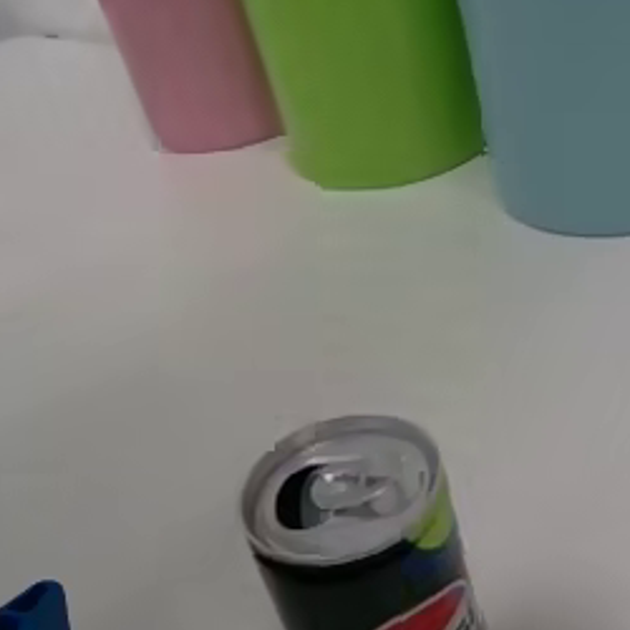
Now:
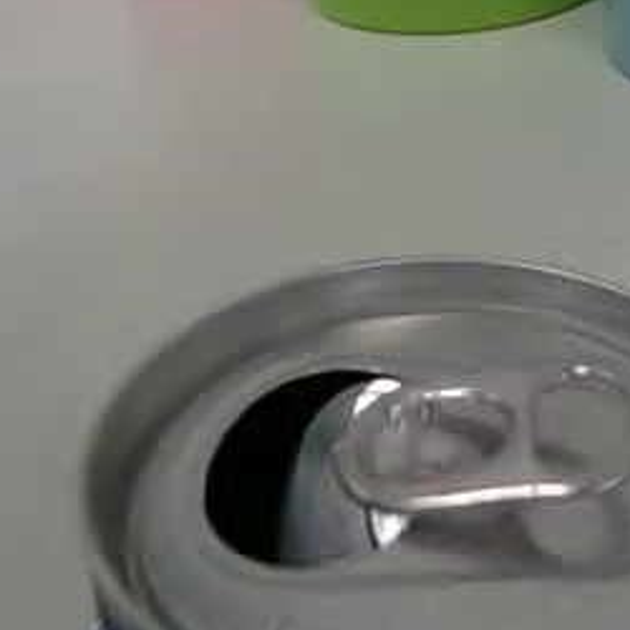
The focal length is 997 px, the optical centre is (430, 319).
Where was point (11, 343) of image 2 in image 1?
[121, 435]
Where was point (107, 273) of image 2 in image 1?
[172, 385]
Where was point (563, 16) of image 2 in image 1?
[468, 164]
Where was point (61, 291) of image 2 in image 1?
[146, 399]
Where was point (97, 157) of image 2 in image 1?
[154, 303]
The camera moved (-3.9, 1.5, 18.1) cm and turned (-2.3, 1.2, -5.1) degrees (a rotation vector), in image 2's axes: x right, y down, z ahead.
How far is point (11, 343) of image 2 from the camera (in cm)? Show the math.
In image 1: (121, 435)
Lens distortion: small
With the camera's turn undone = (121, 435) rotated by (2.3, -1.2, 5.1) degrees = (92, 366)
Disparity in x = 92 - 11 = 81 px
Pixels from centre = 92 - 430 = -338 px
Depth = (focal length · move right - pixels from centre · move ahead) / disparity = (997 · (-3.9) - (-338) · 18.1) / 81 = (-3888.3 - (-6117.8)) / 81 = 2229.5 / 81 = 27.5 cm
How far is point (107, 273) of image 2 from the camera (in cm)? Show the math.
In image 1: (172, 385)
Lens distortion: small
With the camera's turn undone = (172, 385) rotated by (2.3, -1.2, 5.1) degrees = (147, 321)
Disparity in y = 321 - 273 = 48 px
Pixels from centre = 321 - 319 = 2 px
Depth = (focal length · move down - pixels from centre · move ahead) / disparity = (997 · 1.5 - 2 · 18.1) / 48 = (1495.5 - 36.2) / 48 = 1459.3 / 48 = 30.4 cm
